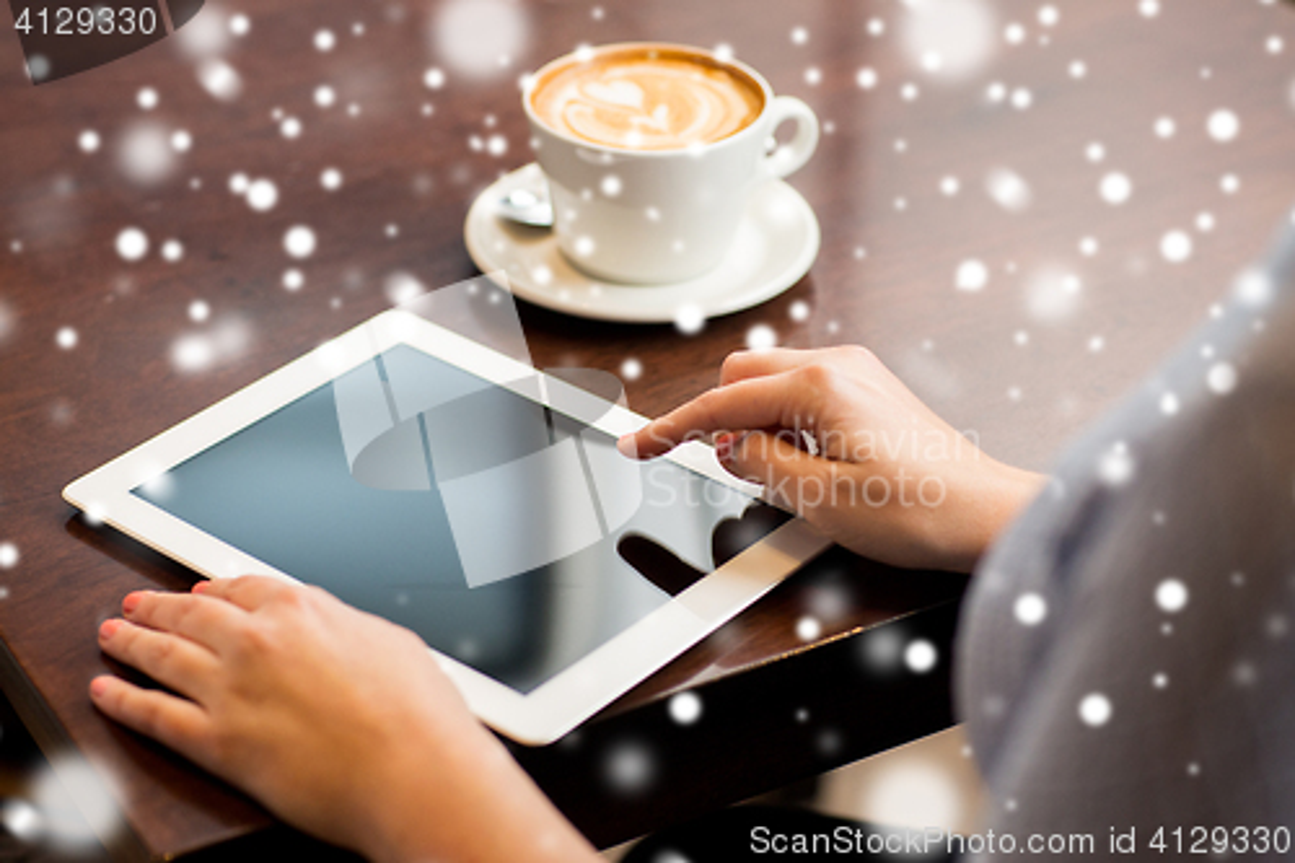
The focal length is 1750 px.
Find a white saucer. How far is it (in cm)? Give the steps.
Location: (708, 296)
Endpoints: (472, 260), (811, 263)
Apparent span = √((811 − 472)² + (263 − 260)²) = 339 px
Physical span ≈ 15.7 cm
Depth = focal length × physical span ÷ apparent span = 1750 × 15.7 ÷ 339 = 81.0 cm
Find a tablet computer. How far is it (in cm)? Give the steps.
Location: (459, 514)
Endpoints: (81, 478), (770, 586)
Apparent span = √((770 − 81)² + (586 − 478)²) = 697 px
Physical span ≈ 26.6 cm
Depth = focal length × physical span ÷ apparent span = 1750 × 26.6 ÷ 697 = 66.8 cm
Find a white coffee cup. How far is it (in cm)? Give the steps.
Location: (661, 185)
Endpoints: (555, 213), (817, 138)
Apparent span = √((817 − 555)² + (213 − 138)²) = 273 px
Physical span ≈ 12.1 cm
Depth = focal length × physical span ÷ apparent span = 1750 × 12.1 ÷ 273 = 77.6 cm
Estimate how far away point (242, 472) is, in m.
0.68
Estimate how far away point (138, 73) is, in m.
0.97
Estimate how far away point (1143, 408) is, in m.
0.46
